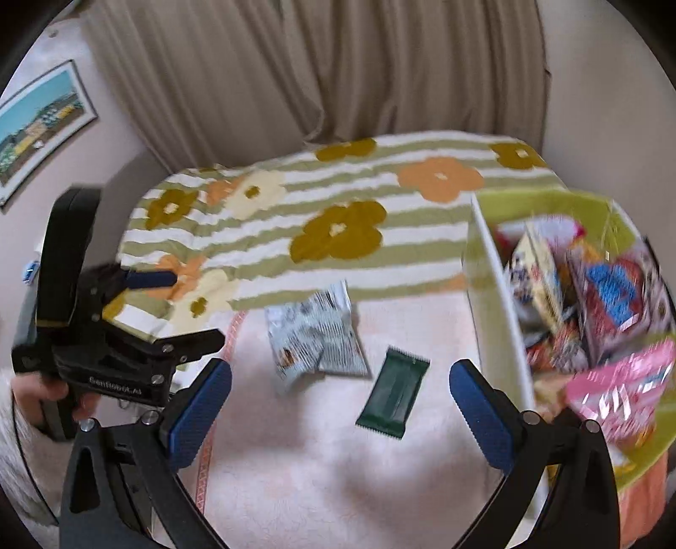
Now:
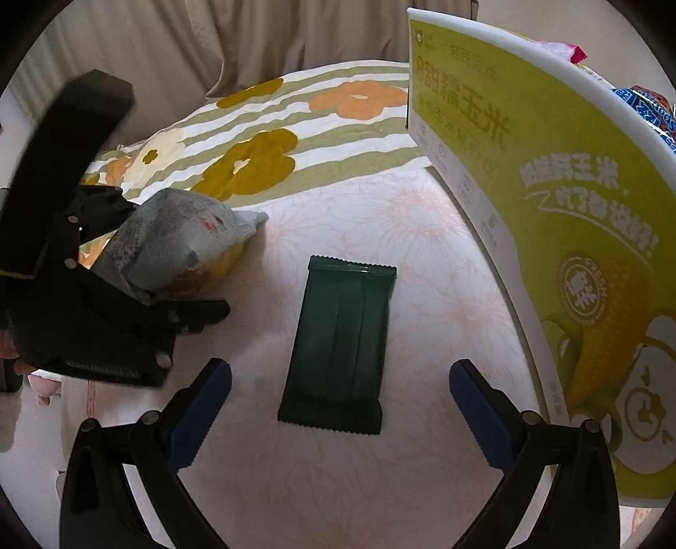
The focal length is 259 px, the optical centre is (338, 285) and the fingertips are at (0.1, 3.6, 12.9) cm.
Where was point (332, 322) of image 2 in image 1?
[392, 384]
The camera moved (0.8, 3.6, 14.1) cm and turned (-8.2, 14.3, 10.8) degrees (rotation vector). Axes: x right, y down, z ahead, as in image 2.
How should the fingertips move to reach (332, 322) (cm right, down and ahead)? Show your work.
In image 1: (392, 384)
Lens distortion: too large to triangulate
Depth ≈ 13.2 cm
Right of the camera = (x - centre x) · depth / focal length = (332 - 338) · 13.2 / 259 = -0.3 cm
Down from the camera = (y - centre y) · depth / focal length = (322 - 285) · 13.2 / 259 = 1.9 cm
From the fingertips = (right, down, depth) - fingertips = (-0.3, 1.9, 13.2) - (0.1, 3.6, 12.9) = (-0.4, -1.7, 0.3) cm
Would closing now pinch that exact spot? maybe
